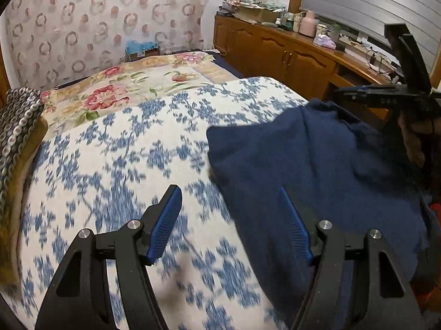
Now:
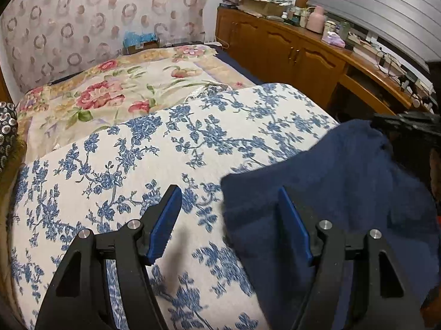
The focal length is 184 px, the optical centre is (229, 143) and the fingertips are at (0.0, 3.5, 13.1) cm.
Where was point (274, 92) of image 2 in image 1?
[258, 83]
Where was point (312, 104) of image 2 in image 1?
[291, 91]
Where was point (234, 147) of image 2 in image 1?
[221, 119]
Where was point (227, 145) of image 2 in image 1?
[216, 118]
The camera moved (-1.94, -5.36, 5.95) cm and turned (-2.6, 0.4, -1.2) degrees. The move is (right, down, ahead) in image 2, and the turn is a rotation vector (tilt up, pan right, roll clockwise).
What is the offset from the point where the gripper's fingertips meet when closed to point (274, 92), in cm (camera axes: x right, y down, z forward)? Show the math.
Match in image 1: (258, 83)
Lens distortion: small
Corrected for the turn = (258, 83) rotated by (2.6, -0.4, 1.2) degrees = (258, 74)
Parallax in y = 74 − 92 = -18 px
Pixels from centre = 74 − 143 = -69 px
Depth = (focal length × move down − pixels from centre × move ahead) / parallax = (184 × (-5.36) − (-69) × 5.95) / (-18) = (-986.24 − (-410.55)) / (-18) = -575.69 / (-18) = 32.0 cm
Right of the camera ≈ 8.3 cm
Down from the camera ≈ -9.4 cm
From the fingertips = (right, down, depth) − fingertips = (8.3, -9.4, 32.0) − (0.0, 3.5, 13.1) = (8.3, -12.9, 18.9) cm
Between the fingers? no
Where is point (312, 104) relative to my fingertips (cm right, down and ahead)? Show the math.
Match in image 1: (291, 91)
Lens distortion: small
Corrected for the turn = (291, 91) rotated by (2.6, -0.4, 1.2) degrees = (292, 83)
Parallax in y = 83 − 104 = -21 px
Pixels from centre = 83 − 143 = -60 px
Depth = (focal length × move down − pixels from centre × move ahead) / parallax = (184 × (-5.36) − (-60) × 5.95) / (-21) = (-986.24 − (-357)) / (-21) = -629.24 / (-21) = 30.0 cm
Right of the camera ≈ 15.0 cm
Down from the camera ≈ -7.2 cm
From the fingertips = (right, down, depth) − fingertips = (15.0, -7.2, 30.0) − (0.0, 3.5, 13.1) = (15.0, -10.7, 16.9) cm
Between the fingers? no
